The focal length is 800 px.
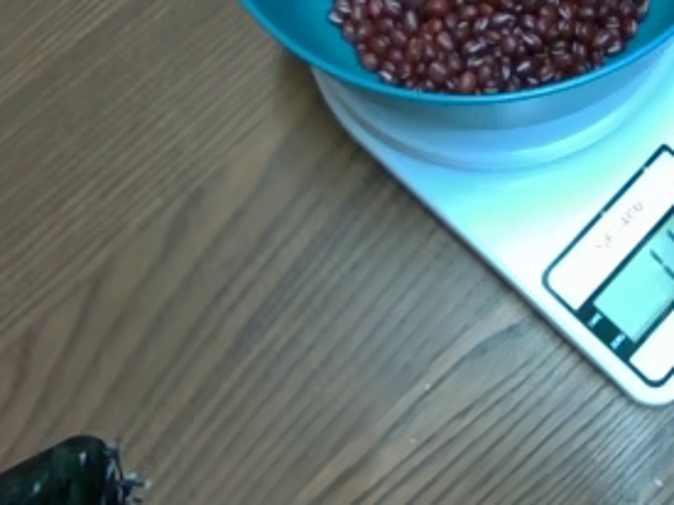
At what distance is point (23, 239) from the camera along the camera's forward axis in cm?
34.7

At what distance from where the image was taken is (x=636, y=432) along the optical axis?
0.876 ft

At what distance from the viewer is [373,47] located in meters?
0.273

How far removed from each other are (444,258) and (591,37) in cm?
9.8

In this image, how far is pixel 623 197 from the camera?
10.46 inches

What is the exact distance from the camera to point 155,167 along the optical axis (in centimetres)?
34.0

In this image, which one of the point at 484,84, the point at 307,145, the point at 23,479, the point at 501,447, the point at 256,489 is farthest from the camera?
the point at 307,145

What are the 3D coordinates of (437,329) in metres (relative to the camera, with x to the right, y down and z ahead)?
(0.037, 0.028, 0.294)

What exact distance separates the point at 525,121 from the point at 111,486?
17.6cm

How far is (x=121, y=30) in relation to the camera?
36.1cm

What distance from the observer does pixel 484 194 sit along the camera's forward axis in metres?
0.278

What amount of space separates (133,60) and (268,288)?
0.389 feet

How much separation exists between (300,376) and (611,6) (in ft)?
0.568

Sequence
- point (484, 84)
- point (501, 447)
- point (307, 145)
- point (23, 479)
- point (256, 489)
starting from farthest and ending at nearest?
1. point (307, 145)
2. point (256, 489)
3. point (501, 447)
4. point (484, 84)
5. point (23, 479)

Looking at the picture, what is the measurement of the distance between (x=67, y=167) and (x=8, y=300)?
0.056 m

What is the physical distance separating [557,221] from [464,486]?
0.320 ft

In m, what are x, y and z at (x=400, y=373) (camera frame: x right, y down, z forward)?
(0.024, 0.044, 0.294)

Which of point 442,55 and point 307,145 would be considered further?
point 307,145

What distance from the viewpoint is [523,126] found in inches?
9.69

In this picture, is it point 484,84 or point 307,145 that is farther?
point 307,145

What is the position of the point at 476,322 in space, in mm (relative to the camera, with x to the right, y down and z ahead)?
(51, 26, 291)

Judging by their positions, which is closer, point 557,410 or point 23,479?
point 23,479

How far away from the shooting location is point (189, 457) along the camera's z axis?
308mm
